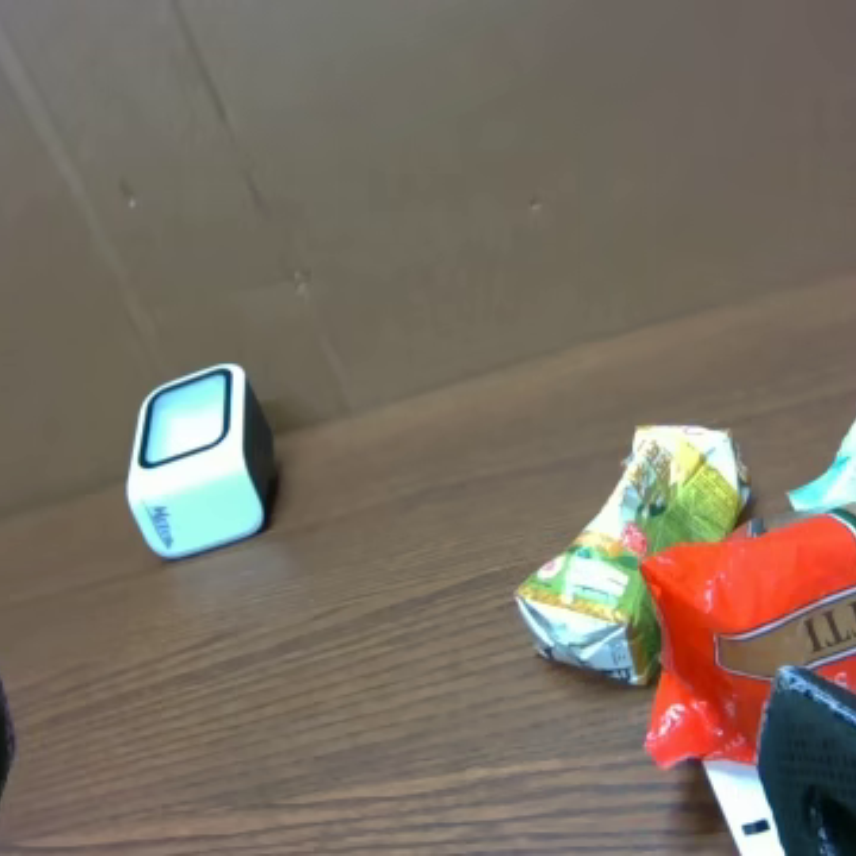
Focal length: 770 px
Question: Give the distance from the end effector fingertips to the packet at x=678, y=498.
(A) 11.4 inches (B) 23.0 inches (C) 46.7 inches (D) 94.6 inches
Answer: A

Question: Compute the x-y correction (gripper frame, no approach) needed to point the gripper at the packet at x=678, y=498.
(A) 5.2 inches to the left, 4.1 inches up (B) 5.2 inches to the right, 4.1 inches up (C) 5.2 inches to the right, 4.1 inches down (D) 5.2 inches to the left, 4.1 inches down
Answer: C

